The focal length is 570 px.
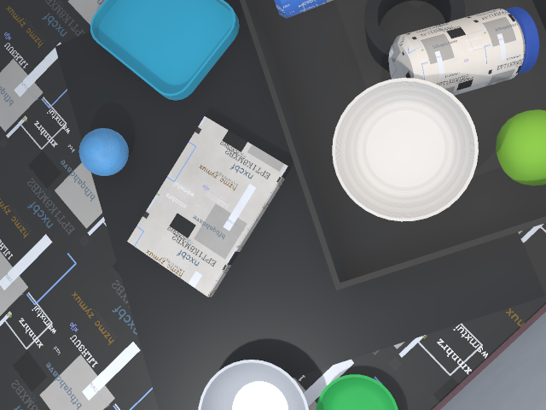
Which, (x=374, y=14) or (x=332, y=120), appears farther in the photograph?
(x=332, y=120)

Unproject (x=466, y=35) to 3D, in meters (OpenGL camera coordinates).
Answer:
(0.178, 0.156, -0.525)

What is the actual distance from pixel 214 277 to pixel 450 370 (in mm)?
274

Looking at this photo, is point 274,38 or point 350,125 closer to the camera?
point 350,125

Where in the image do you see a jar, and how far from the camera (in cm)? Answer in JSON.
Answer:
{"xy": [468, 50], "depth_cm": 52.3}

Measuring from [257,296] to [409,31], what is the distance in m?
0.349

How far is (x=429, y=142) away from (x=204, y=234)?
0.889 feet

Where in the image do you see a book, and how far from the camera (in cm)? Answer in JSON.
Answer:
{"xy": [208, 206], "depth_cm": 65.7}

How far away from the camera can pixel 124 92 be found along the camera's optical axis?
28.10 inches

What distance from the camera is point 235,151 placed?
0.659m

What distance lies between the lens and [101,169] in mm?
660

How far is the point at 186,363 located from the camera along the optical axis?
2.156 feet

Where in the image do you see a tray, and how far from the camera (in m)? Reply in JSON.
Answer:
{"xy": [166, 39], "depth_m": 0.707}

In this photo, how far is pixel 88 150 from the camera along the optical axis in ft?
2.138

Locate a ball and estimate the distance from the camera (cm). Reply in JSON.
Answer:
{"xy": [103, 152], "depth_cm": 65.1}

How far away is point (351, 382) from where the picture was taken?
0.610 meters

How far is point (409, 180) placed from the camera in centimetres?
55.7

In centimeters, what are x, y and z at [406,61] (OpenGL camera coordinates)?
(12.5, 13.4, -53.1)

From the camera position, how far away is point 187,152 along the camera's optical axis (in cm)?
67.1

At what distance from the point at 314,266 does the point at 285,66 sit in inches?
9.37

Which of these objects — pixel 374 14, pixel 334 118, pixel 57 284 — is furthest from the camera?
pixel 57 284
